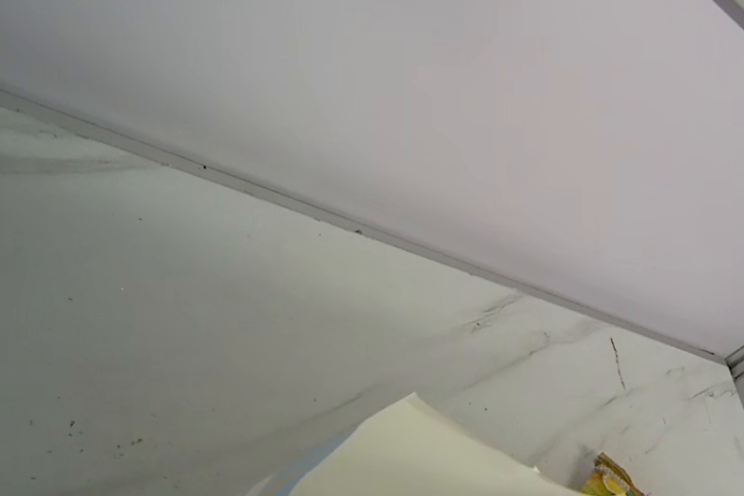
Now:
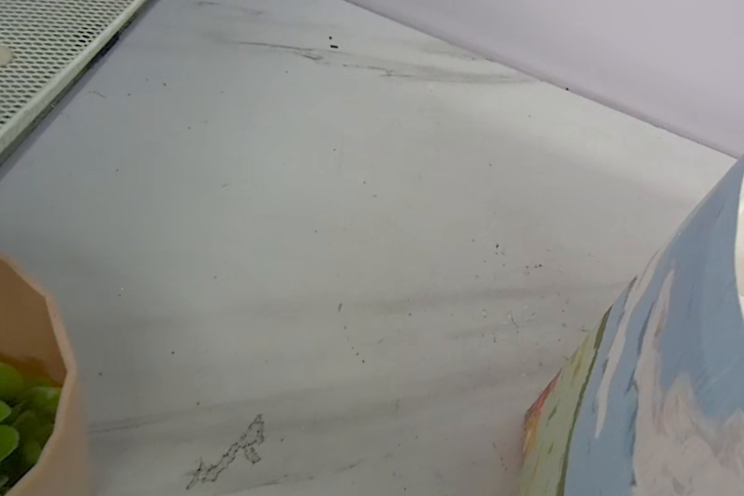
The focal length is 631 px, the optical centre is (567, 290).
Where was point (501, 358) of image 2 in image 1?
out of view
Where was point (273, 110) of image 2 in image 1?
out of view
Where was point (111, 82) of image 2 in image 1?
out of view
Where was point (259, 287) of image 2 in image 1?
out of view
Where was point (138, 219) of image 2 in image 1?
out of view
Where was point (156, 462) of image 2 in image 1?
out of view
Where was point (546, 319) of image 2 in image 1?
out of view
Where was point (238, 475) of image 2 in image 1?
out of view
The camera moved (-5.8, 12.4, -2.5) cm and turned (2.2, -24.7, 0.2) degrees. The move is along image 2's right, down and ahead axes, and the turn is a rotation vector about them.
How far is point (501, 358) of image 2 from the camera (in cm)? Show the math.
In image 1: out of view, so can't triangulate
Depth: about 43.4 cm
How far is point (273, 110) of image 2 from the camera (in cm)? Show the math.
In image 1: out of view, so can't triangulate
Depth: about 47.9 cm
